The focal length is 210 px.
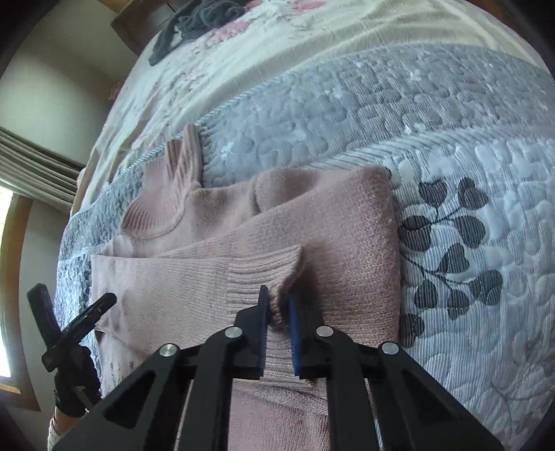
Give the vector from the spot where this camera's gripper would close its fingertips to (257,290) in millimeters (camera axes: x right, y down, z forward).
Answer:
(-15, 0, 12)

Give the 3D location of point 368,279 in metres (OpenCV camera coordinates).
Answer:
(0.049, 0.023, 0.106)

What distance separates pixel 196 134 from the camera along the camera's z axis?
27.3cm

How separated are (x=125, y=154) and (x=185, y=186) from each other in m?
0.365

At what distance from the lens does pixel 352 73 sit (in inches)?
6.48

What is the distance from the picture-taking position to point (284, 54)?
0.728ft

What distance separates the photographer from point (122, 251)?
0.299 meters

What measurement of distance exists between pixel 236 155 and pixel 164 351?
0.674 feet

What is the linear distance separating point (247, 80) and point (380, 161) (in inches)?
9.32

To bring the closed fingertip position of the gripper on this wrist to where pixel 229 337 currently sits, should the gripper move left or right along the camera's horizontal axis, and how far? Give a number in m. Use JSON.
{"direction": "left", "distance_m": 0.020}

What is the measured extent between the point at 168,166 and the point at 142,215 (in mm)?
85

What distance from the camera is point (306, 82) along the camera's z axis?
19.3 cm

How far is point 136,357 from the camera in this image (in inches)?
8.40

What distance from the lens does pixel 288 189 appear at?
0.156 meters

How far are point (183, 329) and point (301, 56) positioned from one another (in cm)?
36.2

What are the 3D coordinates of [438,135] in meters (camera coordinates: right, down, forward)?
(0.121, -0.076, 0.112)

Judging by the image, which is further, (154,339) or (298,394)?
(154,339)

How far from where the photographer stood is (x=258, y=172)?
200mm

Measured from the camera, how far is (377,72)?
149 millimetres

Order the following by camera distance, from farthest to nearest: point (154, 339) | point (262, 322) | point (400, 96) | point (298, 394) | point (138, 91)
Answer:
point (138, 91) → point (154, 339) → point (400, 96) → point (298, 394) → point (262, 322)

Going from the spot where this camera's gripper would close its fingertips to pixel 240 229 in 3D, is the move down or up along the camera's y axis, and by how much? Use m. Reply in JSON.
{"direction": "up", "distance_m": 0.042}

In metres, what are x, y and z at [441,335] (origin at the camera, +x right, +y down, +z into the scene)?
(0.095, 0.057, 0.086)

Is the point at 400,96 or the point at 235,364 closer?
the point at 235,364

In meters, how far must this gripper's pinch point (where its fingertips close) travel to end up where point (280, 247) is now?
0.032

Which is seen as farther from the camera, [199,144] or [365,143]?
[199,144]

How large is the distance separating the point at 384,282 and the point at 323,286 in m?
0.036

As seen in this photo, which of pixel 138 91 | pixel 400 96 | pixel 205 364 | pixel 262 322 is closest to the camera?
pixel 205 364
